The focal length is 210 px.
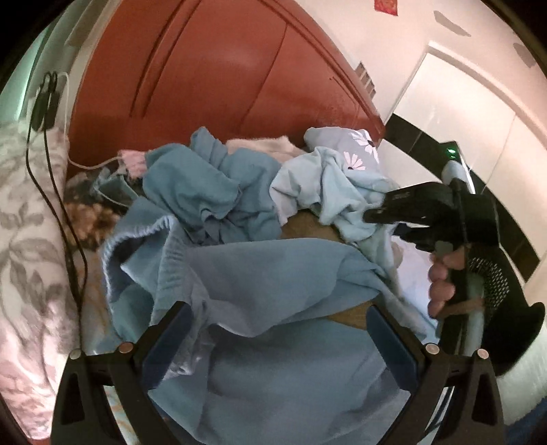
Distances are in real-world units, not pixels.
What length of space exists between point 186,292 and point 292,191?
0.17 metres

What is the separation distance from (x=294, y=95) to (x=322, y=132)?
0.492ft

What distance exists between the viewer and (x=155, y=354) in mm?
64

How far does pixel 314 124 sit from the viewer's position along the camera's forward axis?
675 millimetres

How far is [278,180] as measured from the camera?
22.9 cm

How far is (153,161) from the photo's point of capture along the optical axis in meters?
0.23

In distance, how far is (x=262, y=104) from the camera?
0.48m

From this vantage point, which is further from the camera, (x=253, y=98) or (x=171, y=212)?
(x=253, y=98)

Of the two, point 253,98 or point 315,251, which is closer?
point 315,251

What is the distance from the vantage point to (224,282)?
0.553 ft

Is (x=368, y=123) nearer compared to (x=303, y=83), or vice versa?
(x=303, y=83)

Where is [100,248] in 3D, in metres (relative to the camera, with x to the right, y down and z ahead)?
(-0.221, 0.011, 0.196)

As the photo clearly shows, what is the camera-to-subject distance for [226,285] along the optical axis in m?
0.17

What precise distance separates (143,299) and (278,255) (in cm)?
12.4

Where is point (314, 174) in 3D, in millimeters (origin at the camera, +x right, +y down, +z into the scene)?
(49, -83, 255)

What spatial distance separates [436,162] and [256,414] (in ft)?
6.48

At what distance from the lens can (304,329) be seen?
20.4 cm
